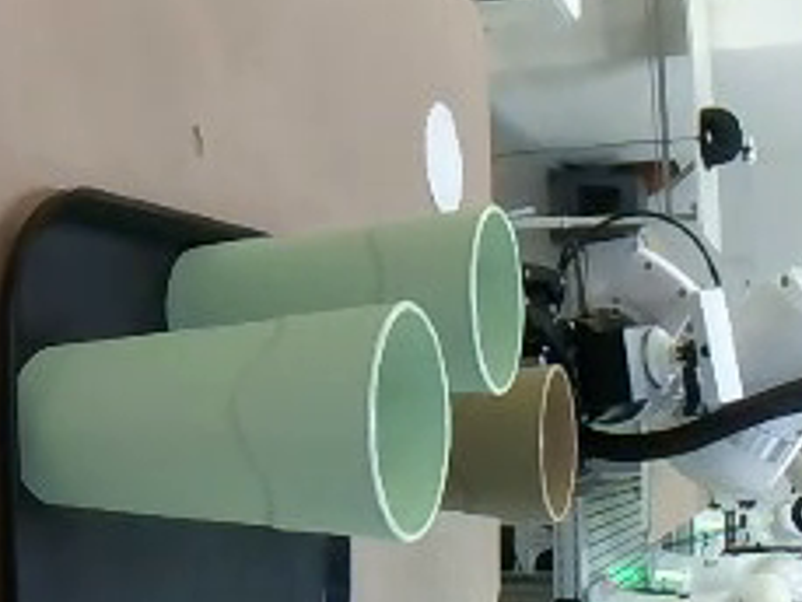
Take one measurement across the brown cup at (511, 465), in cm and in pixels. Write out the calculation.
Physical size ≈ 7.7 cm
Opposite edges: (506, 520), (521, 377)
Size in pixels = √((521 - 506)² + (520 - 377)²) = 144 px
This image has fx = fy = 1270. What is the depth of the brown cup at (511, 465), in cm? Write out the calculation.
Distance = focal length · physical size / size in pixels = 1270 · 7.7 / 144 = 67.9 cm
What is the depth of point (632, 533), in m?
2.340
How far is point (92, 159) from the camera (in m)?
0.545
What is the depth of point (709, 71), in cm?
330.5
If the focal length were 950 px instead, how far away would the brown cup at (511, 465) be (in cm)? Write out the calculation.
Distance = focal length · physical size / size in pixels = 950 · 7.7 / 144 = 50.8 cm
